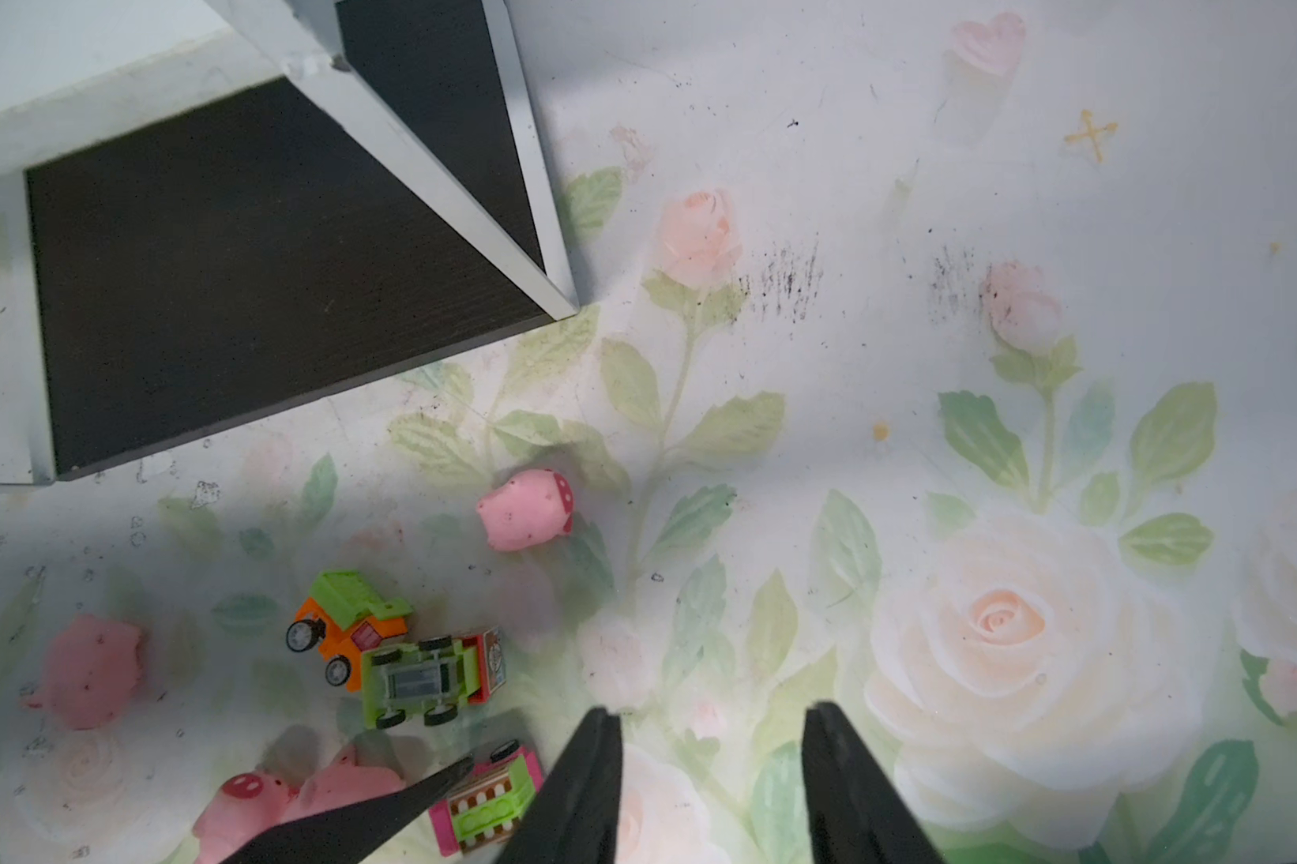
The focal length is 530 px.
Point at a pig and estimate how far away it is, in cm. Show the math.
Location: (525, 512)
Edge pixels: (483, 524), (572, 493)
Span in the image = √((572 - 483)² + (524 - 493)²) = 94 px
True span ≈ 4.3 cm
Distance from the camera = focal length × true span / span in the image = 530 × 4.3 / 94 = 24.2 cm
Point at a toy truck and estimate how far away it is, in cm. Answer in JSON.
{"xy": [351, 621], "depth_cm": 24.2}
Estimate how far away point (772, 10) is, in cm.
28.8
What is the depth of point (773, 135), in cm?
27.9
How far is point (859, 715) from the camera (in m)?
0.243
